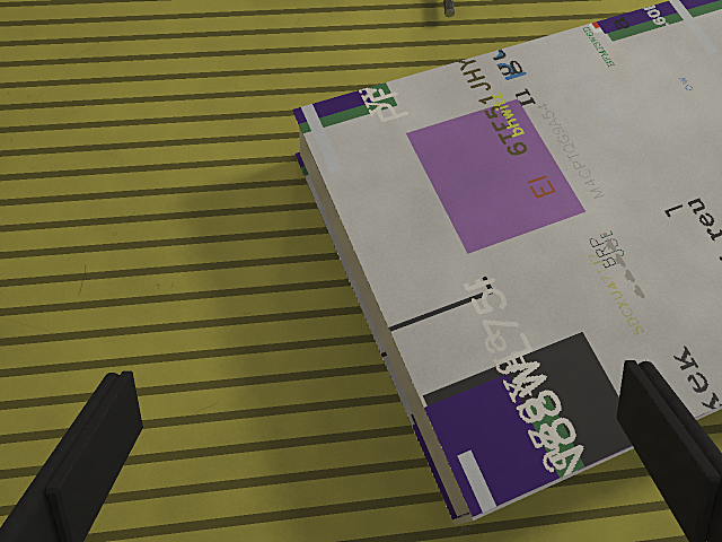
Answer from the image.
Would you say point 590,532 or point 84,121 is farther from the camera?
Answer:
point 84,121
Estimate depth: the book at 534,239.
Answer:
24.3 cm
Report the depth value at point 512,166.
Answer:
25.6 cm
